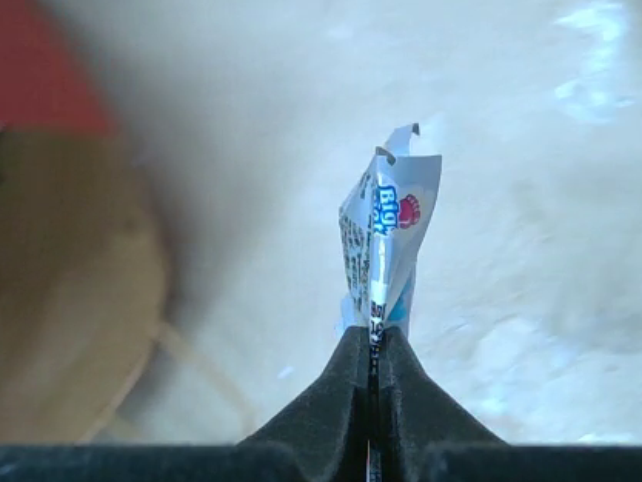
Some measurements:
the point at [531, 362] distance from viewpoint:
12.2 inches
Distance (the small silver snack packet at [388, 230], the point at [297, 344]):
9.7 inches
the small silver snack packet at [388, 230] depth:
4.8 inches
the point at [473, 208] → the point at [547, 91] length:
2.7 inches
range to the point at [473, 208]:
12.5 inches
